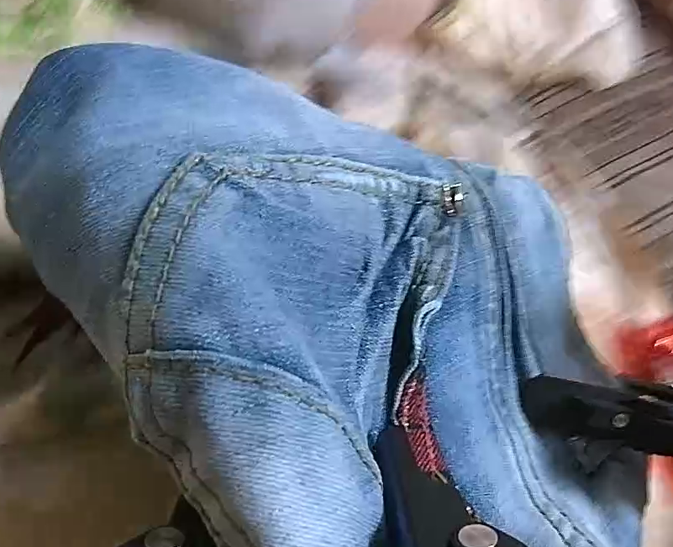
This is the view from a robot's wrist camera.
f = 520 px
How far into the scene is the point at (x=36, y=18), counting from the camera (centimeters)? 30.1cm
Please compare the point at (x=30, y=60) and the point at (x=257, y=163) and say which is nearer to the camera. The point at (x=257, y=163)
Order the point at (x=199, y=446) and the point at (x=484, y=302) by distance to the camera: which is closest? The point at (x=199, y=446)
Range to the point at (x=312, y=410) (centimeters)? 9.1cm
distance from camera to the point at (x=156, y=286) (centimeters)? 9.1cm
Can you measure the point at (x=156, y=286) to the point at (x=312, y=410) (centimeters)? 3.6cm
